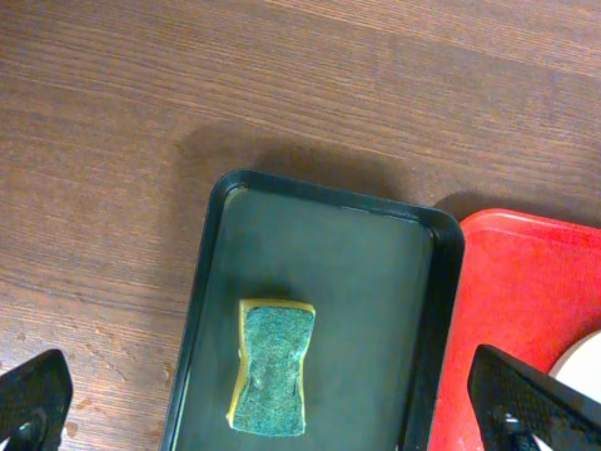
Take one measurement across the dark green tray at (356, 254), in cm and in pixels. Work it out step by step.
True span ≈ 19.3 cm
Opposite edges: (189, 307), (442, 356)
Span in pixels = sqrt((442 - 189)^2 + (356 - 307)^2) = 258 px
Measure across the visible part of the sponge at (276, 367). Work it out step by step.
True span ≈ 4.7 cm
Opposite edges: (239, 365), (302, 370)
Span in pixels = sqrt((302 - 239)^2 + (370 - 365)^2) = 63 px
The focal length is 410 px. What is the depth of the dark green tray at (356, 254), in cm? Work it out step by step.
Depth = focal length * true span / span in pixels = 410 * 19.3 / 258 = 30.7 cm
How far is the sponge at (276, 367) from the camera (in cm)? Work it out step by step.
Depth = focal length * true span / span in pixels = 410 * 4.7 / 63 = 30.6 cm
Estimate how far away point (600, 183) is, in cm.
35.3
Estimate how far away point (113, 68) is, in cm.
32.8
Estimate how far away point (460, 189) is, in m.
0.344
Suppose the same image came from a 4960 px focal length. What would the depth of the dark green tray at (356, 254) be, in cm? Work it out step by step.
Depth = focal length * true span / span in pixels = 4960 * 19.3 / 258 = 371.0 cm
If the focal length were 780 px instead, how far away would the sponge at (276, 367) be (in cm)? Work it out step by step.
Depth = focal length * true span / span in pixels = 780 * 4.7 / 63 = 58.2 cm
